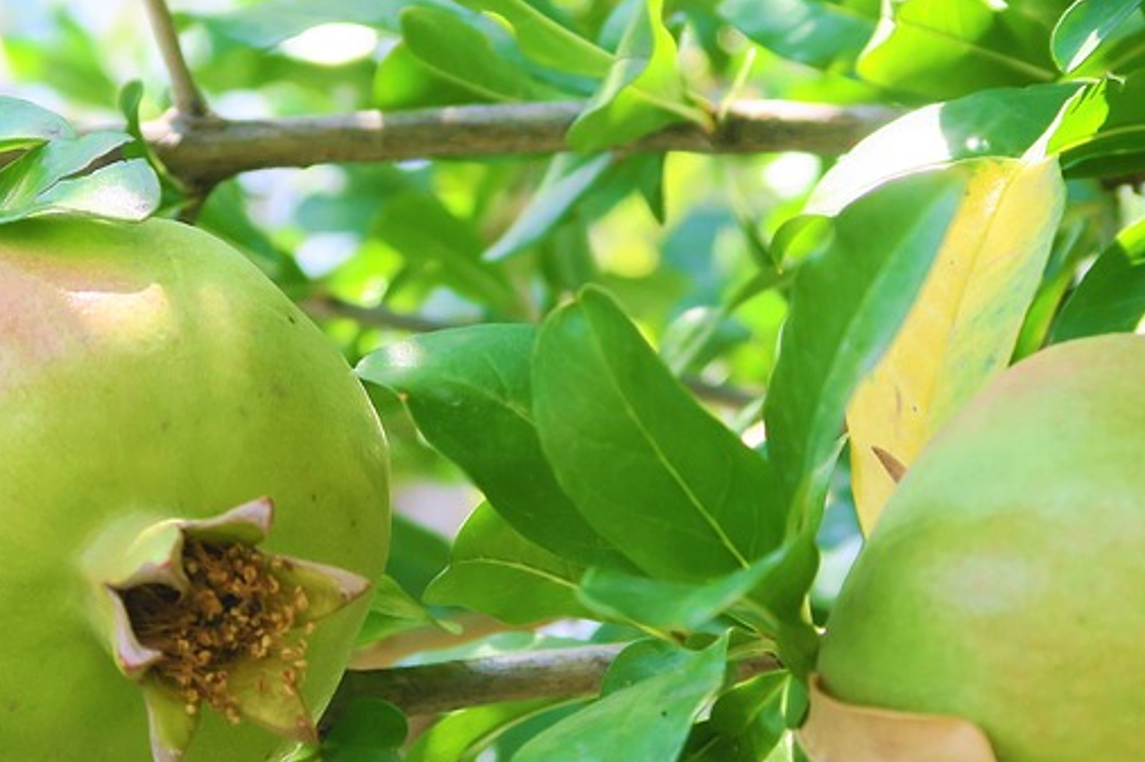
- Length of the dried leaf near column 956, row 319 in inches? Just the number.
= 1.9
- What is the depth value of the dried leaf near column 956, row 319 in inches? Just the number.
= 15.7
